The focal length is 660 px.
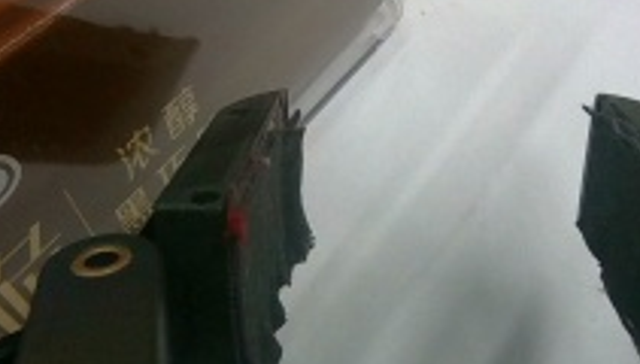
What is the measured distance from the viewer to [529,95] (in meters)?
0.146

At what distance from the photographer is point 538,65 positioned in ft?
0.493

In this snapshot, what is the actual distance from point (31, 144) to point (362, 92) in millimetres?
81

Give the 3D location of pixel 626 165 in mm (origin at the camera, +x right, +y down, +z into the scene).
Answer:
(39, -2, 81)

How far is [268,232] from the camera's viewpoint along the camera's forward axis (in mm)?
78

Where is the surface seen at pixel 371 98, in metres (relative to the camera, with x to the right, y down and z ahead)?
(0.012, -0.019, 0.147)

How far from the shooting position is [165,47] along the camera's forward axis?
93mm

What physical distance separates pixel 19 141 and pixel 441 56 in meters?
0.100

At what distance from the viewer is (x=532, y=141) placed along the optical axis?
13.9 cm

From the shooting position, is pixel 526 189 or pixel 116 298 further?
pixel 526 189

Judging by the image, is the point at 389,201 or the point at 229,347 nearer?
the point at 229,347

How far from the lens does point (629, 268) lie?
83 millimetres

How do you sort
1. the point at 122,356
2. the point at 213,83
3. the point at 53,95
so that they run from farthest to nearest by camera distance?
the point at 213,83
the point at 53,95
the point at 122,356

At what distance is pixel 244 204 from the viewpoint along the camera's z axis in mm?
69

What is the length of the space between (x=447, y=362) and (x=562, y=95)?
6.8 cm

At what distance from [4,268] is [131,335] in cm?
3.8

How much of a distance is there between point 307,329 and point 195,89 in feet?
0.154

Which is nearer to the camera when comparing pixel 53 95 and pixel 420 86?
pixel 53 95

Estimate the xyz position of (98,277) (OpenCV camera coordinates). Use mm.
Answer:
(-20, 9, 65)

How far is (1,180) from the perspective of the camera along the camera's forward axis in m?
0.080

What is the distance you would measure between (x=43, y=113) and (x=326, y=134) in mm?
70

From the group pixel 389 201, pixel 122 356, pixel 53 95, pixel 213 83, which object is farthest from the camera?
pixel 389 201

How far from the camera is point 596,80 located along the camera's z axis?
5.80 inches
